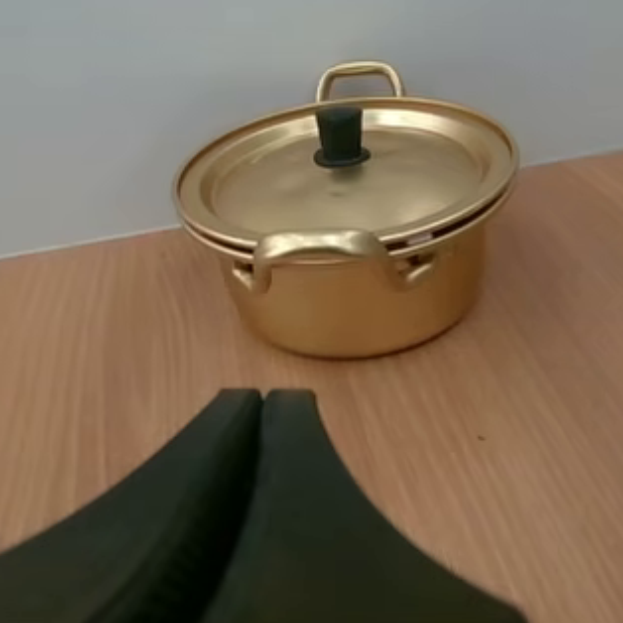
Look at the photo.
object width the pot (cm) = 16.1
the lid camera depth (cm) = 36.8
